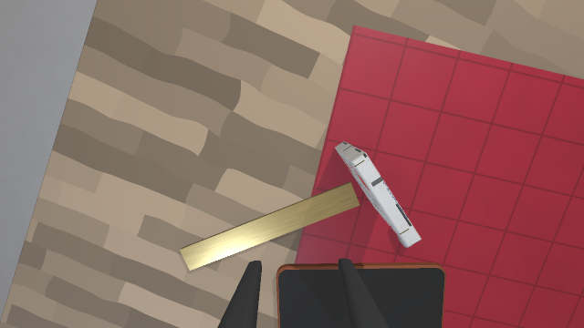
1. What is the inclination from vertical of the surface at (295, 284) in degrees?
90°.
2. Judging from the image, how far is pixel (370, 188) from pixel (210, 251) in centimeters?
16.8 cm.
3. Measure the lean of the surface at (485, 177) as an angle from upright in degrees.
90°.
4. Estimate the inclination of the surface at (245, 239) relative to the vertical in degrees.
90°.
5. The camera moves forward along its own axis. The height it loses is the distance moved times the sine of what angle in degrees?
81°.
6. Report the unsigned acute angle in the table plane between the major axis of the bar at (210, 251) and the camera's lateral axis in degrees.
23°.
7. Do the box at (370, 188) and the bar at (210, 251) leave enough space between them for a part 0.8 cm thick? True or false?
False.
